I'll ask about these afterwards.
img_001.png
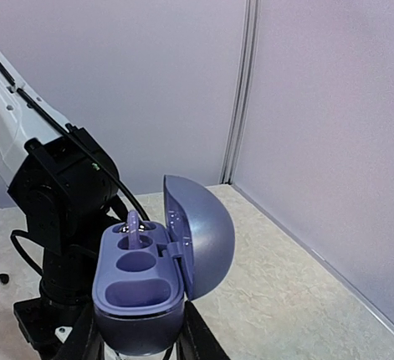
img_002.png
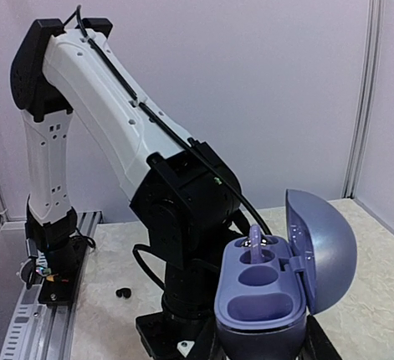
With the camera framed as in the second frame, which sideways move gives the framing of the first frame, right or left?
Right

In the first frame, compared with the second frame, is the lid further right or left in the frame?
Left

